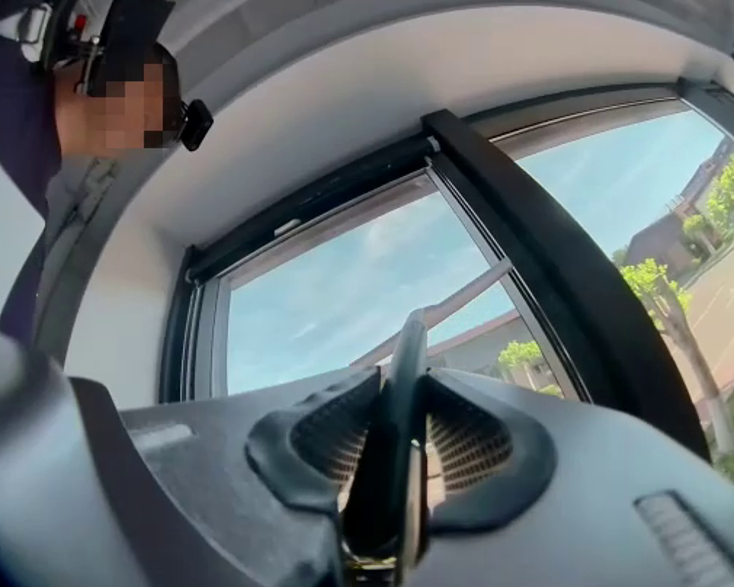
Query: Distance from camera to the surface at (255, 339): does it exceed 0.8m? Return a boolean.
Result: False
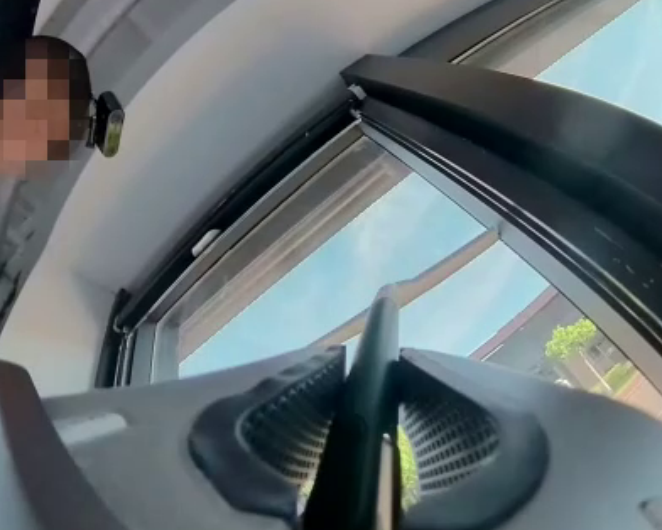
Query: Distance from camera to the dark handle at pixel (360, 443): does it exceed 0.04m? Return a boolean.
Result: True
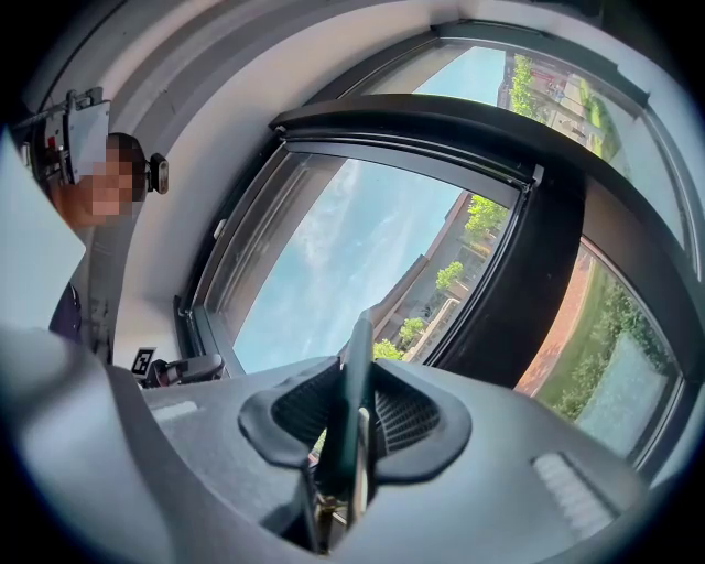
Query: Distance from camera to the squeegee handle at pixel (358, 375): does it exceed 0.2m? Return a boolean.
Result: False
